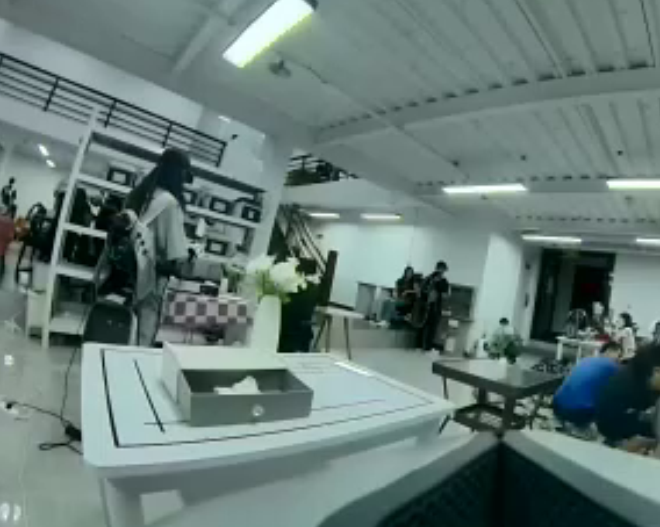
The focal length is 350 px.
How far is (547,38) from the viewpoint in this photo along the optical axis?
1719 millimetres

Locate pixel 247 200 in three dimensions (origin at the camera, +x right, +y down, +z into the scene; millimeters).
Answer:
(-905, -665, 4031)

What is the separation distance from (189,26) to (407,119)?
2.172m

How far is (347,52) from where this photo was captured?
2740 mm

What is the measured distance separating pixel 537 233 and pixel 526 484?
507.5 cm

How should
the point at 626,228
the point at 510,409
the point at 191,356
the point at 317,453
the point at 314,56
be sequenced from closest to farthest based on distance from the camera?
the point at 317,453 → the point at 191,356 → the point at 510,409 → the point at 314,56 → the point at 626,228

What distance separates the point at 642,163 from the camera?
2539 millimetres

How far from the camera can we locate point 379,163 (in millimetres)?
4822

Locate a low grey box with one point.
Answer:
(242,391)

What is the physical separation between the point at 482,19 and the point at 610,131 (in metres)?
1.661

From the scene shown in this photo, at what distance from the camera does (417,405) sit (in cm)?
84.2

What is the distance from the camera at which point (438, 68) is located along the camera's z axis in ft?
8.308

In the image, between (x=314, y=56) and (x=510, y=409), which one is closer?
(x=510, y=409)

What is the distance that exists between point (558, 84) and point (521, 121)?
0.740 meters

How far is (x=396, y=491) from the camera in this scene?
7.1 centimetres

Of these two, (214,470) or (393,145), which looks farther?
(393,145)

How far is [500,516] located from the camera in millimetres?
90

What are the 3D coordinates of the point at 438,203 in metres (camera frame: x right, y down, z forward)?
(1.448, -0.849, 4.691)
